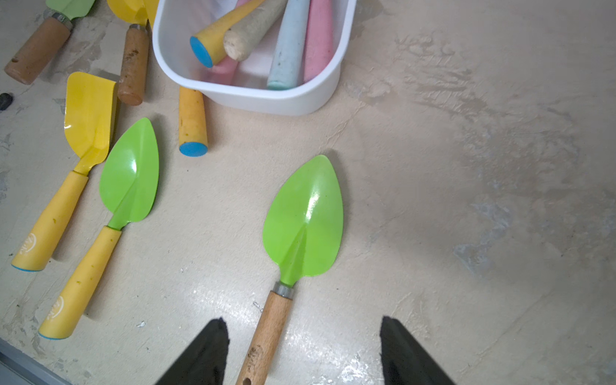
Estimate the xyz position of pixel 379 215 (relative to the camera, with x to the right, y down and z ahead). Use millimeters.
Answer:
(65, 20, 231)

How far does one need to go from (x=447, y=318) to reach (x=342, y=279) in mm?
90

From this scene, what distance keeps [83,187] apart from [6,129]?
153 millimetres

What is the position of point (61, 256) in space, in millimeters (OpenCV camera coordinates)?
(-280, 68, 276)

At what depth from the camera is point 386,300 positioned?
0.723ft

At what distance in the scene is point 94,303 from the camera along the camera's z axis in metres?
0.262

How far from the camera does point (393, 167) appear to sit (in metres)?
0.234

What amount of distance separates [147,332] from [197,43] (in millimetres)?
266

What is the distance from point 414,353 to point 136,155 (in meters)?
0.296

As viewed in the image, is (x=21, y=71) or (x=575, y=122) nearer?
(x=575, y=122)

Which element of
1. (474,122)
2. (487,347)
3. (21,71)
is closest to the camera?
(487,347)

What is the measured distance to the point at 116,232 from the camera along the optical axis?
0.257m

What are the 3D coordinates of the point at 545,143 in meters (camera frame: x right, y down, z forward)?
(0.202, -0.039, 0.218)

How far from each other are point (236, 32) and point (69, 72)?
0.261m

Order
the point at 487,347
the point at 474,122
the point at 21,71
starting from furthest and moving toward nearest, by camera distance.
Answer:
1. the point at 21,71
2. the point at 474,122
3. the point at 487,347

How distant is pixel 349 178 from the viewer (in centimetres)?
23.9

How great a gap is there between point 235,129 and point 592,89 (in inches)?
12.68

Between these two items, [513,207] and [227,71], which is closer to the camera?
[513,207]

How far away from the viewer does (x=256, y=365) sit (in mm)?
201

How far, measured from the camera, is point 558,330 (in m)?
0.199

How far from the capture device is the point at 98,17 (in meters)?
0.308

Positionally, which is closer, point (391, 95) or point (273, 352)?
point (273, 352)

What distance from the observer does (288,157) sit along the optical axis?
25.1cm
